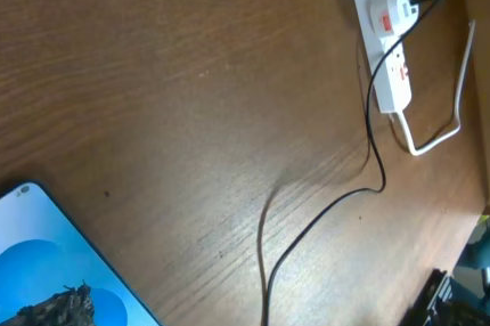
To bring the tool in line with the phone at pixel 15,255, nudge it left.
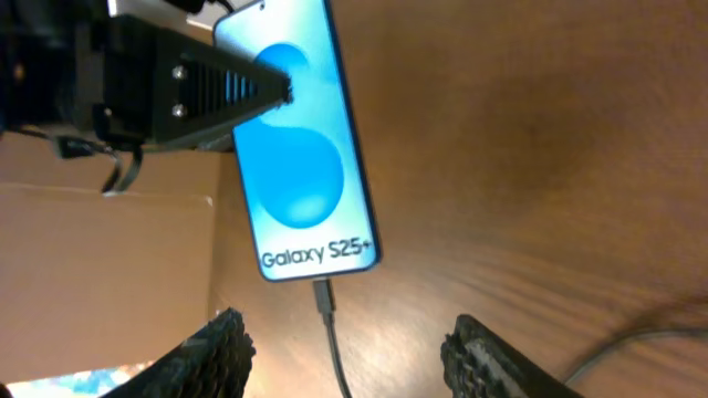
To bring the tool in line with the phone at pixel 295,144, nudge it left.
